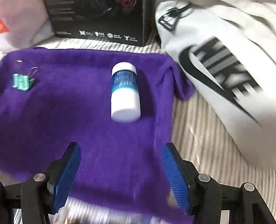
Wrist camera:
- spatial distance the striped bedding at pixel (211, 135) to the clip at pixel (22, 81) (cm): 32
- the striped bedding at pixel (211, 135) depth value (cm): 21
- farther item, the spot at (36, 62) vs the spot at (87, 222): spot at (36, 62)
- spatial distance the spot at (87, 222) to the spot at (43, 32) (cm): 38
- farther from camera (the spot at (43, 32) vs the spot at (97, 16)): spot at (43, 32)
- greater camera distance (the clip at pixel (22, 81), the spot at (244, 87)): clip at pixel (22, 81)
- the spot at (188, 134) distance from lens (cm): 21
- lens-to-spot at (63, 112) distance (cm): 22
